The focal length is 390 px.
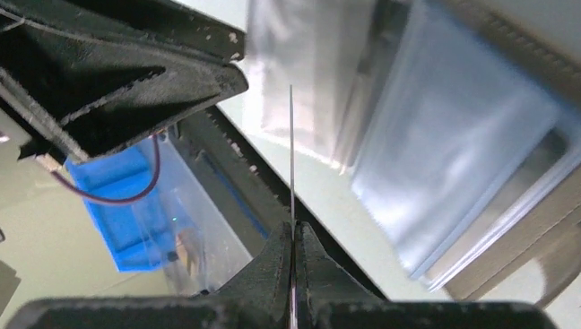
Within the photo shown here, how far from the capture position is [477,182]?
0.12 m

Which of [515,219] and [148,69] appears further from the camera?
[148,69]

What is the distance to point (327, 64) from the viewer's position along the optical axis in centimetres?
16.7

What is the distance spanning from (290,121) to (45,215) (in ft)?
4.79

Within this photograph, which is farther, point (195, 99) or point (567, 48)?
point (195, 99)

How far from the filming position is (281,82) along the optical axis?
0.589 feet

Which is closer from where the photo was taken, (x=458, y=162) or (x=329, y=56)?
(x=458, y=162)

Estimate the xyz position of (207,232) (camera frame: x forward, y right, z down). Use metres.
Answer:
(0.506, -0.109, 0.090)

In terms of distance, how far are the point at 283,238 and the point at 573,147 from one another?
84 mm

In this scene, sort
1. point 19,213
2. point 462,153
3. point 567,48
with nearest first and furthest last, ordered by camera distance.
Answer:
point 567,48 < point 462,153 < point 19,213

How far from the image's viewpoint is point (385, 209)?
171 millimetres

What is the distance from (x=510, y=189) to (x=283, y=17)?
107 millimetres

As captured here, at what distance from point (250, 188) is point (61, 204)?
4.283ft

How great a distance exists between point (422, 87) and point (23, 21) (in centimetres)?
14.3

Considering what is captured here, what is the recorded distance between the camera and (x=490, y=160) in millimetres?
118

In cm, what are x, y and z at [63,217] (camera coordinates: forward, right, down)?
(138.8, -82.3, 19.2)

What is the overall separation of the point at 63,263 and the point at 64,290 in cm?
13.1

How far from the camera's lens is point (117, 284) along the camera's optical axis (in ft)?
5.31

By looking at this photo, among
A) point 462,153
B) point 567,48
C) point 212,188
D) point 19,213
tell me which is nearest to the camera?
point 567,48

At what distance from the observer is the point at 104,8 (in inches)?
6.95

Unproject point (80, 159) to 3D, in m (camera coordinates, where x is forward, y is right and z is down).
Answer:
(0.179, -0.097, -0.002)

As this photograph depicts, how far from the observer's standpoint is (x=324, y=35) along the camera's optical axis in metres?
0.16

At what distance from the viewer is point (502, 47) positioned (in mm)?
119
